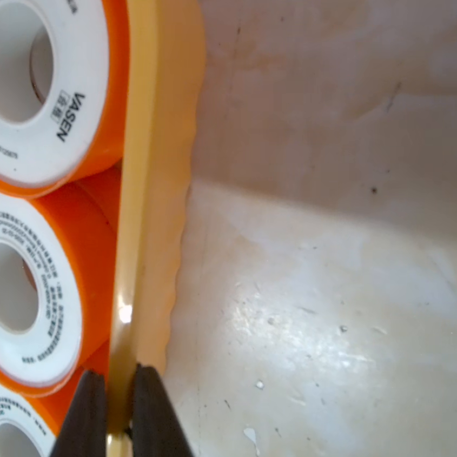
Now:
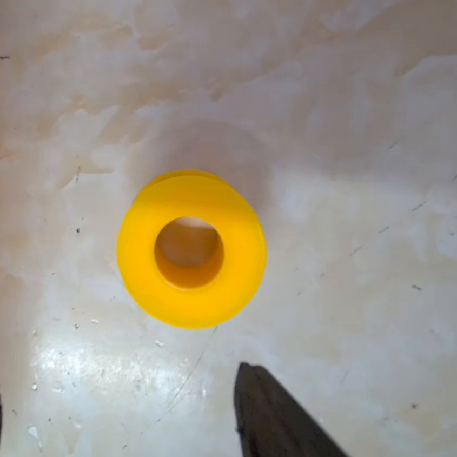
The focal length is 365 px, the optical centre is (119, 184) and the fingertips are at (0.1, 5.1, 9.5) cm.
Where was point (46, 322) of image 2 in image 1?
[290, 311]
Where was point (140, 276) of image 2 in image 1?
out of view
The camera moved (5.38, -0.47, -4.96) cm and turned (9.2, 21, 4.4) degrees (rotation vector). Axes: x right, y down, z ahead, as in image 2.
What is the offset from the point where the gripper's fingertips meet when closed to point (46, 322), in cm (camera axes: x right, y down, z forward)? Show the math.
Same point in image 1: (290, 311)
Lens distortion: small
With the camera's turn undone = (290, 311) rotated by (-9.2, -21, -4.4) degrees = (162, 356)
Shift in x = 162 - 46 = 116 px
Pixels from centre = 162 - 119 = 43 px
Depth = (focal length * move right - pixels from centre * move ahead) / shift = (365 * 5.38 - 43 * (-4.96)) / 116 = (1963.7 - (-213.28)) / 116 = 2176.98 / 116 = 18.8 cm
Right of the camera ~ -3.8 cm
Down from the camera ~ 6.6 cm
Offset = (right, down, depth) - fingertips = (-3.8, 6.6, 18.8) - (0.1, 5.1, 9.5) = (-3.9, 1.5, 9.3) cm
Between the fingers? no
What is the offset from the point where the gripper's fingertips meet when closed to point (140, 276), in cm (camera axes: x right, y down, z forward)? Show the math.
Same point in image 1: out of view, so can't triangulate
Depth ~ 14.9 cm
Right of the camera ~ 0.9 cm
Down from the camera ~ 3.5 cm
Offset = (right, down, depth) - fingertips = (0.9, 3.5, 14.9) - (0.1, 5.1, 9.5) = (0.8, -1.6, 5.4) cm
Between the fingers? no
